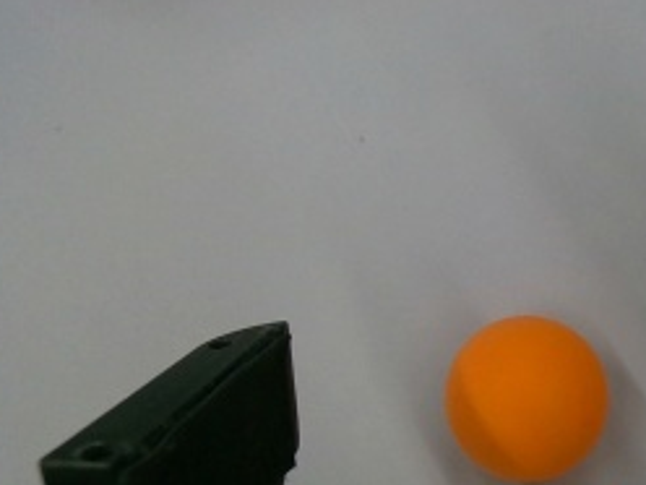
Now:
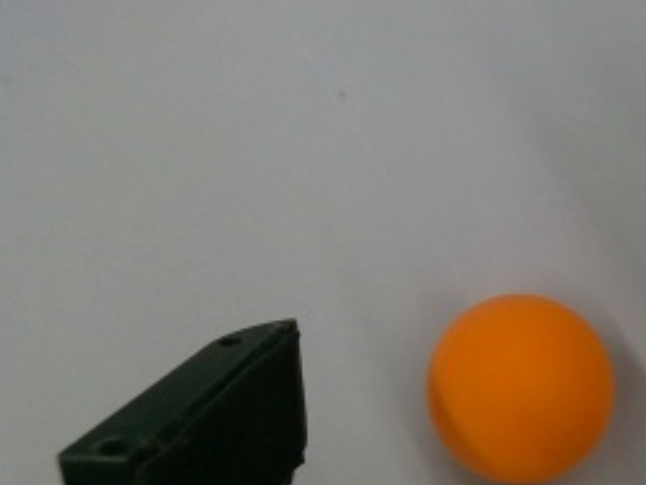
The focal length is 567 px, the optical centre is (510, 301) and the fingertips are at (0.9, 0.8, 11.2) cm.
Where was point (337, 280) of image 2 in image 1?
[354, 302]
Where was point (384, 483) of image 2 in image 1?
out of view
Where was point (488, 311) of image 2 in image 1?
[498, 330]
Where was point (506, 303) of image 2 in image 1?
[512, 324]
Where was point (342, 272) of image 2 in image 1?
[359, 295]
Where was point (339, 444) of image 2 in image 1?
[360, 450]
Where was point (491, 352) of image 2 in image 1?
[502, 365]
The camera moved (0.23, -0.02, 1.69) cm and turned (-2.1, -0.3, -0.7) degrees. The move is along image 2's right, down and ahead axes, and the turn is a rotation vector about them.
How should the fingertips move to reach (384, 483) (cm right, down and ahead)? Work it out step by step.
Match in image 1: out of view, so can't triangulate
Depth by eye: about 13.5 cm
Right of the camera = (x - centre x) * depth / focal length = (384 - 510) * 13.5 / 567 = -3.0 cm
Down from the camera = (y - centre y) * depth / focal length = (483 - 301) * 13.5 / 567 = 4.3 cm
From the fingertips = (right, down, depth) - fingertips = (-3.0, 4.3, 13.5) - (0.9, 0.8, 11.2) = (-3.9, 3.5, 2.3) cm
Is that point where the fingertips would close? no
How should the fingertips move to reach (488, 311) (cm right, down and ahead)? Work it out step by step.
Match in image 1: (498, 330)
Lens distortion: small
With the camera's turn undone = (498, 330) rotated by (2.1, 0.3, 0.7) degrees = (501, 309)
Shift in x = 501 - 488 = 13 px
Pixels from centre = 501 - 510 = -9 px
Depth = (focal length * move right - pixels from centre * move ahead) / shift = (567 * 0.23 - (-9) * 1.69) / 13 = (130.41 - (-15.21)) / 13 = 145.62 / 13 = 11.2 cm
Right of the camera = (x - centre x) * depth / focal length = (488 - 510) * 11.2 / 567 = -0.4 cm
Down from the camera = (y - centre y) * depth / focal length = (311 - 301) * 11.2 / 567 = 0.2 cm
From the fingertips = (right, down, depth) - fingertips = (-0.4, 0.2, 11.2) - (0.9, 0.8, 11.2) = (-1.3, -0.6, 0.0) cm
Is that point where the fingertips would close? yes
